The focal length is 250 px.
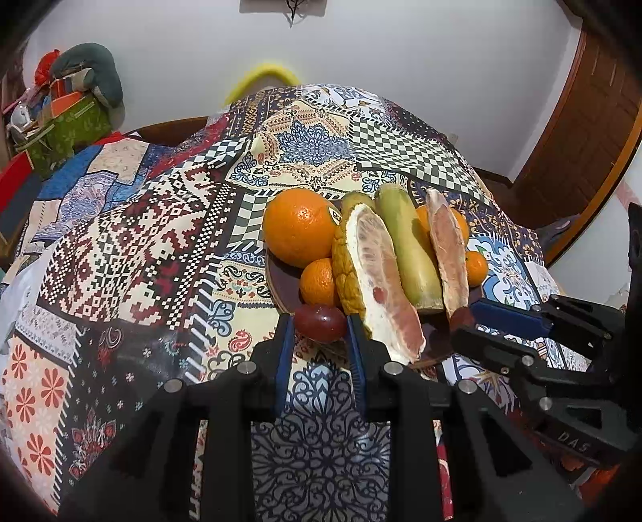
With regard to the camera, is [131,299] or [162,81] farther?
[162,81]

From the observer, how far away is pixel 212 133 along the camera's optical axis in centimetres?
40.5

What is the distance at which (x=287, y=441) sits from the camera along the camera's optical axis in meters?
0.114

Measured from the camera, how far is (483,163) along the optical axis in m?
1.636

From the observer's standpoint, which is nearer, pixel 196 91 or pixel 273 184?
pixel 273 184

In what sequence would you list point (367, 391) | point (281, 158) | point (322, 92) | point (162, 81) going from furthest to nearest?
point (162, 81)
point (322, 92)
point (281, 158)
point (367, 391)

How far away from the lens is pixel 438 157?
408 mm

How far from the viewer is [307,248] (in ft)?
0.557

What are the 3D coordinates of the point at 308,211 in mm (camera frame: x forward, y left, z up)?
(169, 9, 33)

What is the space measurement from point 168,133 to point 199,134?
341 mm

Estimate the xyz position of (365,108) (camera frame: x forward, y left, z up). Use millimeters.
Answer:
(444, -92, 316)

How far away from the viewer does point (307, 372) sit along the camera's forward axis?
0.146 metres

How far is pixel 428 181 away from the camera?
13.52 inches

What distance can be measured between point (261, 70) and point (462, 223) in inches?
49.77

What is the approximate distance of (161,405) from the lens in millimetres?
53

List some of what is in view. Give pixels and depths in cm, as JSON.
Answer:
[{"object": "dark brown plate", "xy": [281, 289], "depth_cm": 17.2}, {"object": "yellow-green fruit", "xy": [409, 249], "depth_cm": 17.5}]

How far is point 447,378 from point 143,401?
0.209m

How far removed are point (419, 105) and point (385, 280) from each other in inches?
60.96
